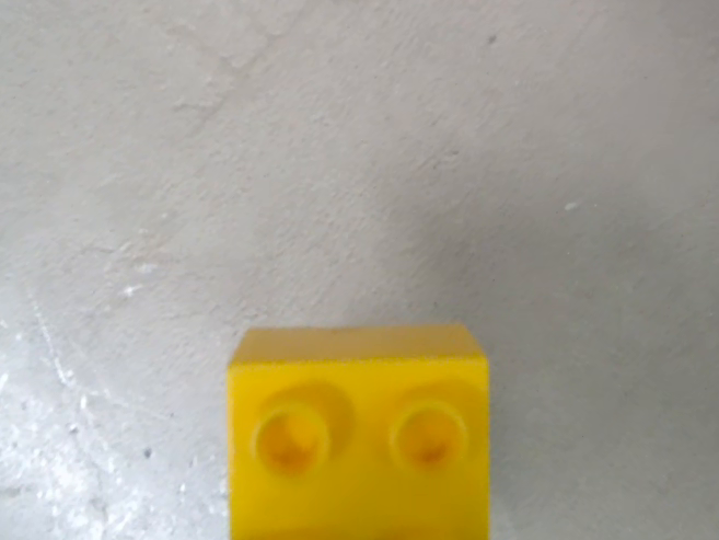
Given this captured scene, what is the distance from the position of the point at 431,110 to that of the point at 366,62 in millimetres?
16

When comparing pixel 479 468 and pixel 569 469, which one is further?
pixel 569 469

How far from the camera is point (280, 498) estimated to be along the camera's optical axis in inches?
3.56

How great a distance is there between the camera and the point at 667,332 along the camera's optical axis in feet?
0.508

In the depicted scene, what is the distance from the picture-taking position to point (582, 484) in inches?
6.23

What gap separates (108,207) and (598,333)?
0.342ft

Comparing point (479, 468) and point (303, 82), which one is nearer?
point (479, 468)

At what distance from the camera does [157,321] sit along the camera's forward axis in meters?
0.156

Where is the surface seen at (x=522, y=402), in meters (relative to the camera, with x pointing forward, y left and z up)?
(0.157, -0.034, -0.025)

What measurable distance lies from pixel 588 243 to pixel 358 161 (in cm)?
5.0

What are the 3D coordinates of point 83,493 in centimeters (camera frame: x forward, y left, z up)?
(15.9, 5.7, -4.2)

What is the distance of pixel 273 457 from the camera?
90 mm

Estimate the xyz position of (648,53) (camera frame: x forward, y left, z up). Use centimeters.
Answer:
(14.9, -6.0, 4.2)

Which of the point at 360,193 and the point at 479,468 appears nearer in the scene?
the point at 479,468

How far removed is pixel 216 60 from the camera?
0.150 metres

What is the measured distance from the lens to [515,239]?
0.153 meters

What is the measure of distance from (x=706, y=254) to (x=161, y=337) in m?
0.114

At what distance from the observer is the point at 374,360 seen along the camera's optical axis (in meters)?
0.089

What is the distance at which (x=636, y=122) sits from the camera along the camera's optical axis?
151mm

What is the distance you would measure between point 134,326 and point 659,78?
0.119 meters
